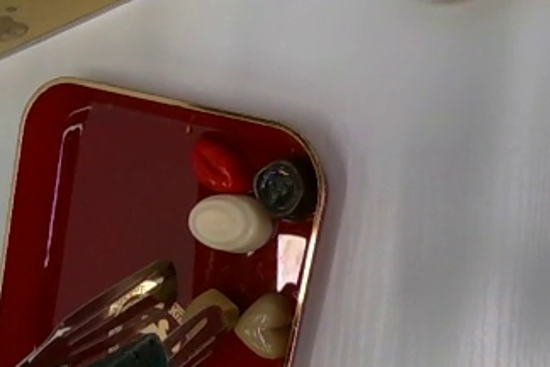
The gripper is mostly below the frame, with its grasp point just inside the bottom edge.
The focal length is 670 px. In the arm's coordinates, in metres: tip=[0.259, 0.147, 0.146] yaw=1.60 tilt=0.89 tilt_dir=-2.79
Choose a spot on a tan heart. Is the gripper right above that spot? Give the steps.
Tan heart: at (265, 321)
Going straight down, the gripper lands at: (485, 306)
Offset right in the image: about -0.094 m
Offset up in the image: about -0.010 m
Image right, in the arm's axes = (cos(yaw), sin(yaw)) = (cos(1.60), sin(1.60)) = (-0.029, 1.000)
Image up, in the arm's axes = (-sin(yaw), cos(yaw)) = (-1.000, -0.029)
Move = offset right * image right + offset up * image up = -0.094 * (-0.029, 1.000) + (-0.010) * (-1.000, -0.029) = (0.013, -0.094) m
Target = tip + move = (0.259, 0.147) + (0.013, -0.094) = (0.272, 0.053) m
Distance to move = sqrt(0.013^2 + (-0.094)^2) = 0.095 m
Lined up (within 0.02 m)? 0.095 >= 0.02, so no
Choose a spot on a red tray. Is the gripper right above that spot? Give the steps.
Red tray: at (107, 191)
Going straight down, the gripper lands at: (485, 306)
Offset right in the image: about -0.189 m
Offset up in the image: about 0.051 m
Image right, in the arm's axes = (cos(yaw), sin(yaw)) = (cos(1.60), sin(1.60)) = (-0.029, 1.000)
Image up, in the arm's axes = (-sin(yaw), cos(yaw)) = (-1.000, -0.029)
Move = offset right * image right + offset up * image up = -0.189 * (-0.029, 1.000) + 0.051 * (-1.000, -0.029) = (-0.046, -0.190) m
Target = tip + move = (0.259, 0.147) + (-0.046, -0.190) = (0.213, -0.043) m
Distance to move = sqrt((-0.046)^2 + (-0.190)^2) = 0.195 m
Lined up (within 0.02 m)? 0.195 >= 0.02, so no
